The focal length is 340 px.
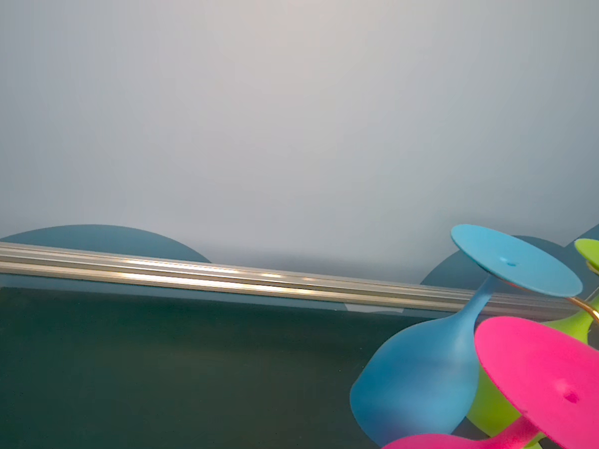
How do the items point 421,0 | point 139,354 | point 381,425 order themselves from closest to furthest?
point 381,425 < point 139,354 < point 421,0

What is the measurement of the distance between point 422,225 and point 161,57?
1.532ft

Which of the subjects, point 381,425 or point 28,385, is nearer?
point 381,425

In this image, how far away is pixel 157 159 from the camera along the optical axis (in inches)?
17.62

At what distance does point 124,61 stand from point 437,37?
371 millimetres

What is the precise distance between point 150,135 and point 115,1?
0.426ft

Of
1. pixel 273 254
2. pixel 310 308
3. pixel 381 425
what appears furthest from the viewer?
pixel 310 308

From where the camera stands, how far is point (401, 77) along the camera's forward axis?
1.621 feet

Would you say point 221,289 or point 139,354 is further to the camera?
point 221,289

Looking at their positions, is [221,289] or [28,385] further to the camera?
[221,289]

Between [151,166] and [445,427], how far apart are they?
1.393 ft

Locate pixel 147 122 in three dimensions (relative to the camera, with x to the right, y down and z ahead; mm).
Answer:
(-195, -119, 424)

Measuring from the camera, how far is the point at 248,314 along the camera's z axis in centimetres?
56.1

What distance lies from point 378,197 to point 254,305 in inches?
10.29

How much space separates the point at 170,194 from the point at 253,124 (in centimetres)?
14.8

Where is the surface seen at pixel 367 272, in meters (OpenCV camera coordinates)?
(0.119, 0.088, 0.651)

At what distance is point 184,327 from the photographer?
48.9 centimetres

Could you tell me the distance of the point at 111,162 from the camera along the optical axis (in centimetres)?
43.2

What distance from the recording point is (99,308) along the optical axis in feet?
1.524

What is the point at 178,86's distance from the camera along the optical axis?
417 mm

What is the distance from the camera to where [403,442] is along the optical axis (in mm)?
211

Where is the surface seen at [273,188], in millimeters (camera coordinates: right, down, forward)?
(-43, -45, 517)

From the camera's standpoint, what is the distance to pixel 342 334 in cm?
60.0
